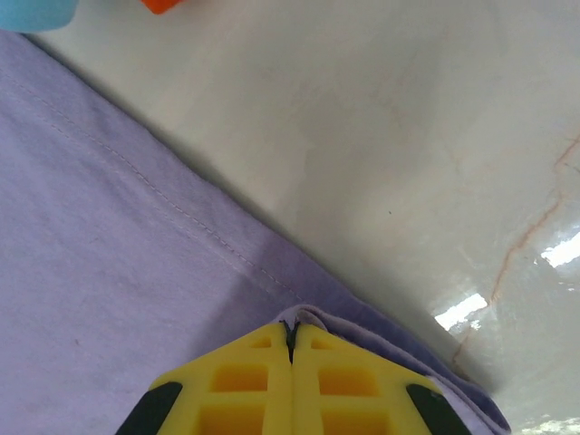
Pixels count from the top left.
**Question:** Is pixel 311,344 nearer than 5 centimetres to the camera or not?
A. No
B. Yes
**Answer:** A

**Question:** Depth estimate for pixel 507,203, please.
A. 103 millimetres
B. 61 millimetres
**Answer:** A

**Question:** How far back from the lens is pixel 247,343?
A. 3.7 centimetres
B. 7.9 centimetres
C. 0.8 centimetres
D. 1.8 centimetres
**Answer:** B

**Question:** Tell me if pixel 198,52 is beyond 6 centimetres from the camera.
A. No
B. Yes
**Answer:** B

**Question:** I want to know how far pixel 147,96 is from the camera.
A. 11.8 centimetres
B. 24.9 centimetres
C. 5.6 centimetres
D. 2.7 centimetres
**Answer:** A

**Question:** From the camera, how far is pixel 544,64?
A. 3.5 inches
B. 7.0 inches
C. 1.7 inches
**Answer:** A

